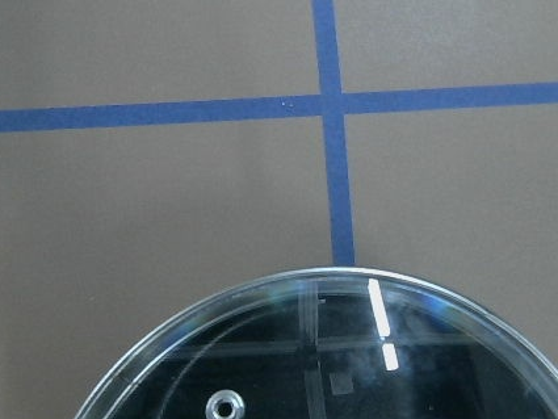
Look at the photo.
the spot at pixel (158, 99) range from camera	285 mm
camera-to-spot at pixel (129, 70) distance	287 mm
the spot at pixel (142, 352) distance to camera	215 mm
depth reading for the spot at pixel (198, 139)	283 mm
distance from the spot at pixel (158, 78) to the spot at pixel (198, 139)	34 mm
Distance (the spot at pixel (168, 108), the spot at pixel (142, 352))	119 mm
